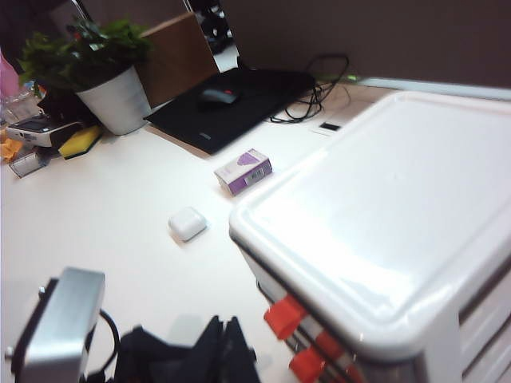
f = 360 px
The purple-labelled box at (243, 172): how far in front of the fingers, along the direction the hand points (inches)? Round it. 16 in
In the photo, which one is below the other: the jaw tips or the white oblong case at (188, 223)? The jaw tips
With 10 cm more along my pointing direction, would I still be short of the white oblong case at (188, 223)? Yes
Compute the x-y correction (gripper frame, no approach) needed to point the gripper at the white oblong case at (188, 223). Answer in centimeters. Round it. Left 9 cm; down 21 cm
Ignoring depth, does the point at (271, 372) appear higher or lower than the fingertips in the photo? Lower
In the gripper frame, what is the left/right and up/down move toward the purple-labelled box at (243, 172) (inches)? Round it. Left 1 in; down 7 in
